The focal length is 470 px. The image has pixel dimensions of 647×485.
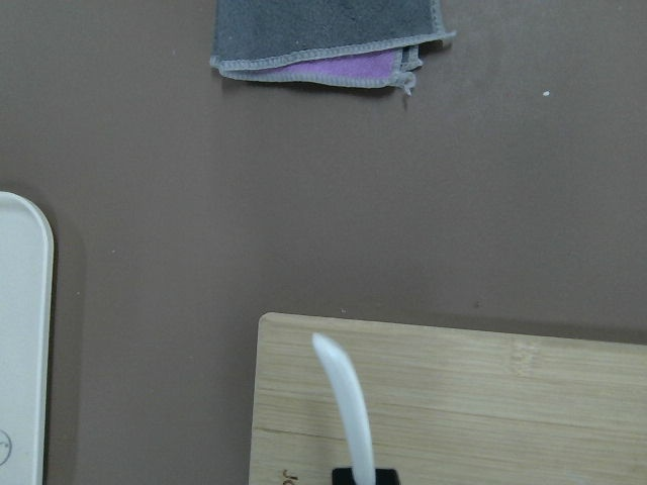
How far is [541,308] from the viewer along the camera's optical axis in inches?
10.15

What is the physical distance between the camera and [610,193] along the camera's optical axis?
253 millimetres

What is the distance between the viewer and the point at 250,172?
28.5 cm

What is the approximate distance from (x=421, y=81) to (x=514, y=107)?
0.176 feet

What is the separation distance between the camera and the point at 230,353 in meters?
0.29

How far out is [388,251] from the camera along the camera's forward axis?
0.27m

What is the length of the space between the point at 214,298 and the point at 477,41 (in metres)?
0.21

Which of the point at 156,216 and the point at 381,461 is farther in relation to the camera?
the point at 156,216

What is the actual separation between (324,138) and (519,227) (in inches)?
4.81

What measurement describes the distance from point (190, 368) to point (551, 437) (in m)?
0.21

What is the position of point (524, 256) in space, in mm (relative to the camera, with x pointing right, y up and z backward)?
(111, -8, -260)

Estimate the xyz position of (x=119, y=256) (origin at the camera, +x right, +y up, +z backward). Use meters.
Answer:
(-0.131, -0.010, -0.298)

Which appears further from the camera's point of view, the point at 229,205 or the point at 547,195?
the point at 229,205

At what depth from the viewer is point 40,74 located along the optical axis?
0.31m

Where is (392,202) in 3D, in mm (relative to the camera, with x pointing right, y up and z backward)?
(39, 22, -271)

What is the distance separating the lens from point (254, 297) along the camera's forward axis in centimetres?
28.4

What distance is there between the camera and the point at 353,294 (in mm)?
274

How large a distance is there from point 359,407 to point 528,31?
0.22 metres

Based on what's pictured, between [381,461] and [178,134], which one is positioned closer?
[381,461]

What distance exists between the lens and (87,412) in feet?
0.99

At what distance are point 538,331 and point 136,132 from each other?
0.27 metres
